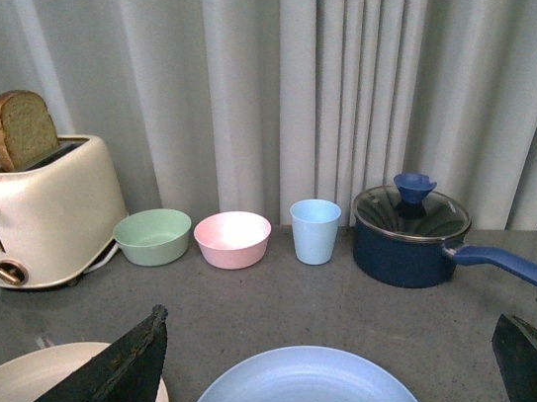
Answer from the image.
Question: Lateral offset direction of the cream-beige plate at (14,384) relative to the TCP: left or right?
[A] right [B] left
Answer: B

Question: Would the cream-beige plate remain out ahead of the end effector after it moves 96 millimetres forward?
[A] Yes [B] No
Answer: A

